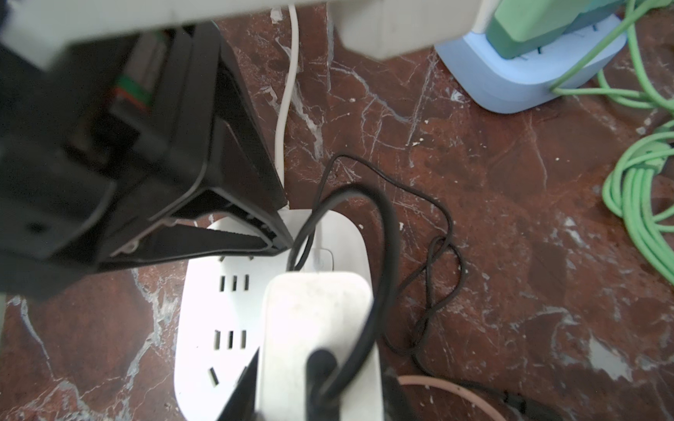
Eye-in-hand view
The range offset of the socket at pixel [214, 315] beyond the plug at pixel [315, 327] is 52 mm.
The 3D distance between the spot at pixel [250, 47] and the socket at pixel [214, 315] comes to 216 mm.
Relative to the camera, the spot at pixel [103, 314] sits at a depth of 154 mm.
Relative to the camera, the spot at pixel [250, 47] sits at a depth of 230 mm.
